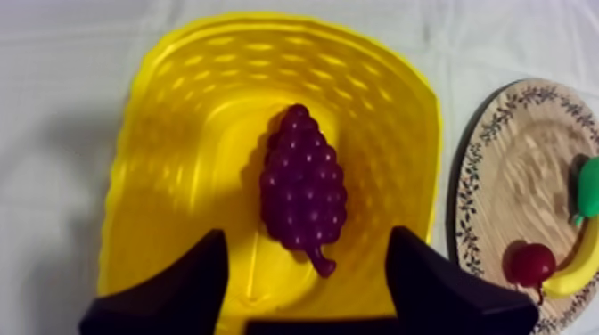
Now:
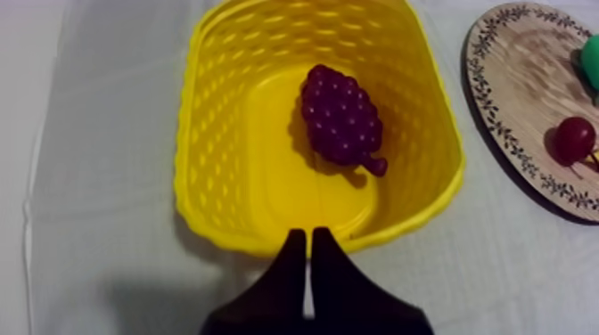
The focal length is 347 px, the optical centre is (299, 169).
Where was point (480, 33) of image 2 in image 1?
[497, 111]
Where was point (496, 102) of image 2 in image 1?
[477, 203]
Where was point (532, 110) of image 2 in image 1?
[509, 216]
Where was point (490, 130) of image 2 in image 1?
[457, 236]
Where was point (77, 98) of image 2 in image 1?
[15, 46]
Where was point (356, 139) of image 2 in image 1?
[312, 235]
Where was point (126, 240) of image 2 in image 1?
[50, 245]
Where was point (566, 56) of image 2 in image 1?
[568, 160]
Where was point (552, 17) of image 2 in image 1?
[575, 110]
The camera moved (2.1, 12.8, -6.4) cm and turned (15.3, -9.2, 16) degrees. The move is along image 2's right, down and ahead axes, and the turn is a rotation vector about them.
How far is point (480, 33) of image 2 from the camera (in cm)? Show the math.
Match in image 1: (497, 111)
Lens distortion: too large to triangulate
Depth ≈ 36.8 cm
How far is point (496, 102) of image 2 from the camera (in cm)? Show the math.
Match in image 1: (477, 203)
Lens distortion: too large to triangulate
Depth ≈ 33.3 cm
